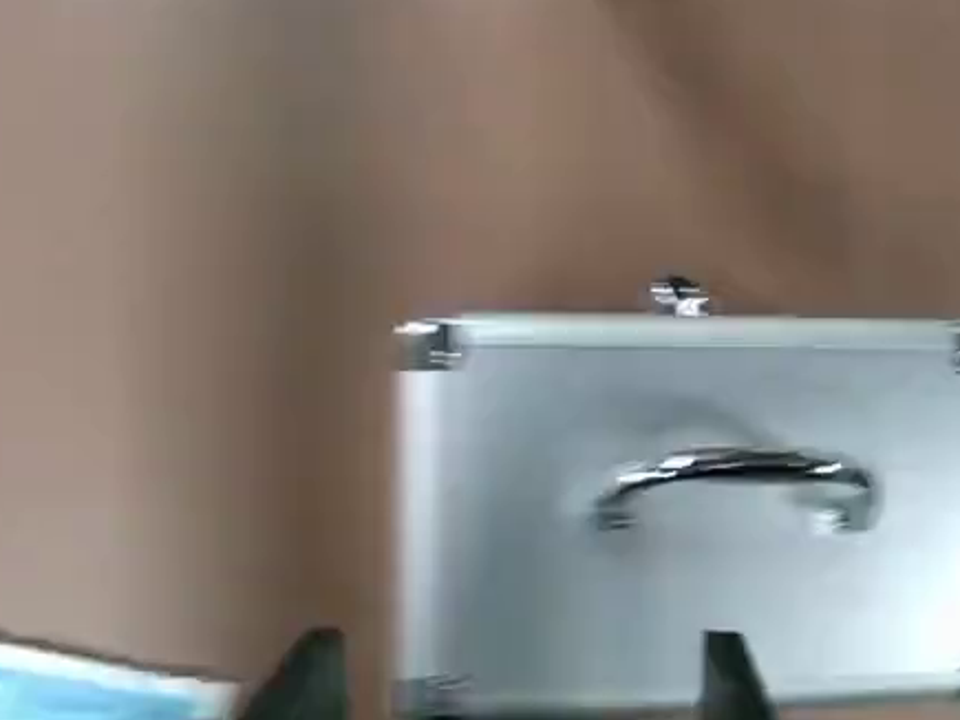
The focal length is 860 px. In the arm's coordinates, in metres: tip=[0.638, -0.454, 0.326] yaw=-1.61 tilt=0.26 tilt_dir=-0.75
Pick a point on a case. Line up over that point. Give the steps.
Case: at (502, 506)
Spot straight below the gripper: (481, 548)
Offset right in the picture ≈ 0.008 m
Offset up in the picture ≈ 0.015 m
Picture right, in the arm's axes = (cos(yaw), sin(yaw)) = (cos(-1.61), sin(-1.61)) = (-0.039, -0.999)
Picture up, in the arm's axes = (-sin(yaw), cos(yaw)) = (0.999, -0.039)
Move = offset right × picture right + offset up × picture up = 0.008 × (-0.039, -0.999) + 0.015 × (0.999, -0.039) = (0.015, -0.009) m
Goal = tip + move = (0.638, -0.454) + (0.015, -0.009) = (0.653, -0.463) m
Length of the move = √(0.015² + (-0.009)²) = 0.017 m
Already lined up (within 0.02 m)? 0.017 < 0.02, so yes
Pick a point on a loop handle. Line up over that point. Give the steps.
Loop handle: at (736, 464)
Spot straight below the gripper: (481, 548)
Offset right in the picture ≈ 0.097 m
Offset up in the picture ≈ 0.031 m
Picture right, in the arm's axes = (cos(yaw), sin(yaw)) = (cos(-1.61), sin(-1.61)) = (-0.039, -0.999)
Picture up, in the arm's axes = (-sin(yaw), cos(yaw)) = (0.999, -0.039)
Move = offset right × picture right + offset up × picture up = 0.097 × (-0.039, -0.999) + 0.031 × (0.999, -0.039) = (0.027, -0.098) m
Goal = tip + move = (0.638, -0.454) + (0.027, -0.098) = (0.665, -0.552) m
Length of the move = √(0.027² + (-0.098)²) = 0.102 m
Already lined up (within 0.02 m)? 0.102 ≥ 0.02, so no
